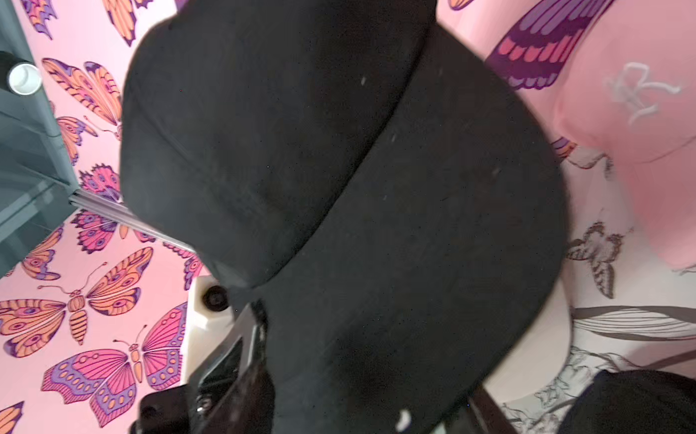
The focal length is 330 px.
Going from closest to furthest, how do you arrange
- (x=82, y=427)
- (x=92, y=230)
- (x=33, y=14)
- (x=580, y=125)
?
(x=580, y=125), (x=33, y=14), (x=82, y=427), (x=92, y=230)

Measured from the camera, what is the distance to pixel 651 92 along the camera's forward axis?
0.231 m

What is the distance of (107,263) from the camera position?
2.771ft

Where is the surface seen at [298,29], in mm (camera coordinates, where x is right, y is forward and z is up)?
(-13, 84, 46)

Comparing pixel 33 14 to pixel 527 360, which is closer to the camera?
pixel 527 360

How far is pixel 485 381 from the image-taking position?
81mm

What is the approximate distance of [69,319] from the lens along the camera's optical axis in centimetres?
76.1

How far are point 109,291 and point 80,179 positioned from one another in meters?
0.293

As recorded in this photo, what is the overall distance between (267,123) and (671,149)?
30.3 centimetres

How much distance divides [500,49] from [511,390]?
0.389 meters

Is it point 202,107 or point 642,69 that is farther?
point 642,69

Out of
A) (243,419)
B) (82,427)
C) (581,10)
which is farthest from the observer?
(82,427)

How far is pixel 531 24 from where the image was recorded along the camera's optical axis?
389 mm

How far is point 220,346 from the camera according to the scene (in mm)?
190

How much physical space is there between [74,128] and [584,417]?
992 millimetres

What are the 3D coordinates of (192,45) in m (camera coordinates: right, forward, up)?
(-0.042, 0.088, 0.043)

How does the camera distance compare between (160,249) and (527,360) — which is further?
(160,249)

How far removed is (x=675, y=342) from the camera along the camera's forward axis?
0.839 feet

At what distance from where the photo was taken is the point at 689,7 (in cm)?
20.9

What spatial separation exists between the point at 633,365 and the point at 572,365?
0.067 m

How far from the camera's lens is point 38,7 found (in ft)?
1.893

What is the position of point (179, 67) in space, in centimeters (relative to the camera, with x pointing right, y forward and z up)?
(-4.6, 9.0, 3.8)

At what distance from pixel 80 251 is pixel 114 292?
14.4 cm
